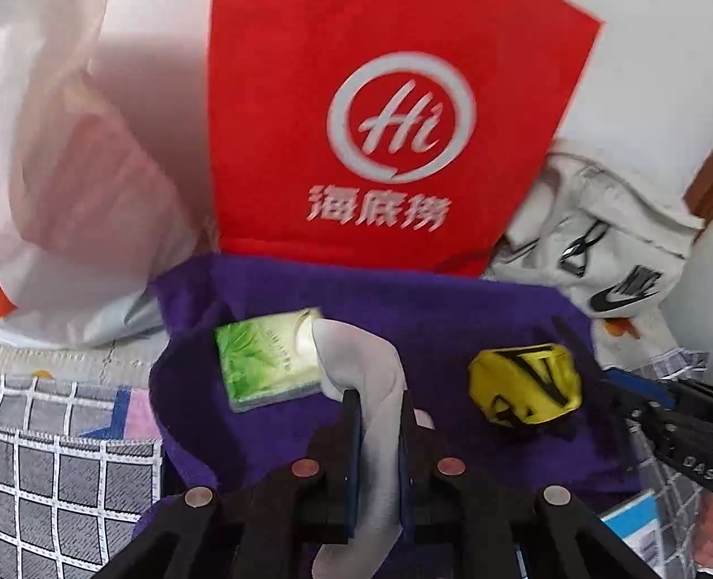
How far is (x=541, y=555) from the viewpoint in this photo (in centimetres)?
4.8

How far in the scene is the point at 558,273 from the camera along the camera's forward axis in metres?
0.29

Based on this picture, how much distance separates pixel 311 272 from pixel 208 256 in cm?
7.9

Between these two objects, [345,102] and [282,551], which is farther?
[345,102]

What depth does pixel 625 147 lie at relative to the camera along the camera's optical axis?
330 millimetres

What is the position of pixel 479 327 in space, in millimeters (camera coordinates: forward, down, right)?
(286, 32, 107)

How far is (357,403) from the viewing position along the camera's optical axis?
0.11m

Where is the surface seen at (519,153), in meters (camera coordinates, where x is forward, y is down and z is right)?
(0.203, -0.095, 0.109)

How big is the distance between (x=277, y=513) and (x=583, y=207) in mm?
327

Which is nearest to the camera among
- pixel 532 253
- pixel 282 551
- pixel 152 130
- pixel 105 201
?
pixel 282 551

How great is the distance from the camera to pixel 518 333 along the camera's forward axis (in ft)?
0.94

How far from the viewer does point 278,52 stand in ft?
0.47

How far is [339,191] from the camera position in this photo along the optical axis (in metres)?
0.22

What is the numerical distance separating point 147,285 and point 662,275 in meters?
0.53

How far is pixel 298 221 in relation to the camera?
0.23 m

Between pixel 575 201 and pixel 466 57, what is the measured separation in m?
0.18

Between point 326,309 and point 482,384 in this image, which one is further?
point 326,309

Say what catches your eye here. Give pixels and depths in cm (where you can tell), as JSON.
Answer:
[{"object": "pale grey sock", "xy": [366, 372], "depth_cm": 12.0}, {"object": "grey checked cloth", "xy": [44, 456]}, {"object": "translucent plastic bag", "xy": [15, 148]}, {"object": "yellow mesh pouch", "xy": [525, 383]}, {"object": "red bag", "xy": [380, 92], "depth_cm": 16.7}, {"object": "green tissue pack", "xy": [267, 358], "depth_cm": 21.0}]
